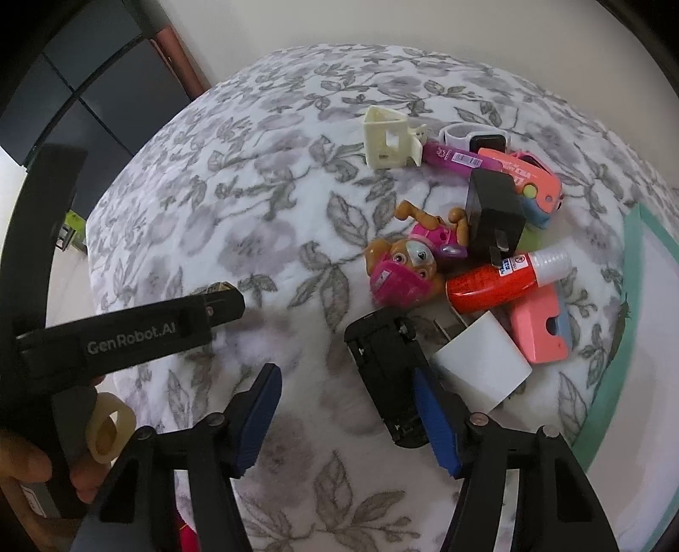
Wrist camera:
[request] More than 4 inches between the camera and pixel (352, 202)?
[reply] yes
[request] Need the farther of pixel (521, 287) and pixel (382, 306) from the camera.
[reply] pixel (382, 306)
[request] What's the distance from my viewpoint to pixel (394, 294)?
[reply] 5.3 inches
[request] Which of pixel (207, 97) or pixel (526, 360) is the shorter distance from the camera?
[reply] pixel (526, 360)
